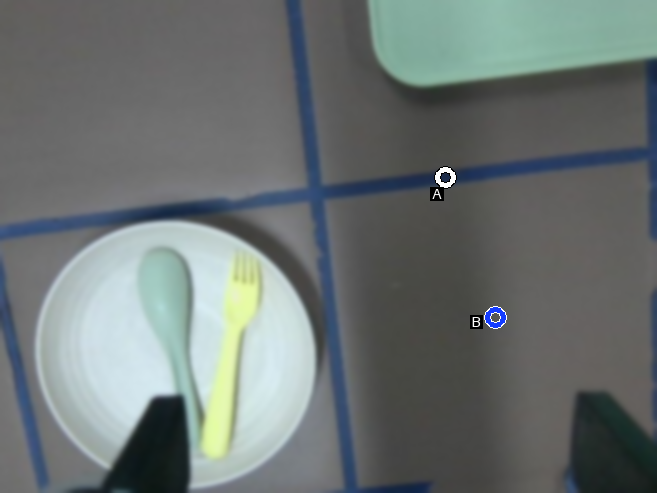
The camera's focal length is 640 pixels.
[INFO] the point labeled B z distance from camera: 47 centimetres
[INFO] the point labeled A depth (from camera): 45 centimetres
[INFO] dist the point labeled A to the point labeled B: 11 centimetres
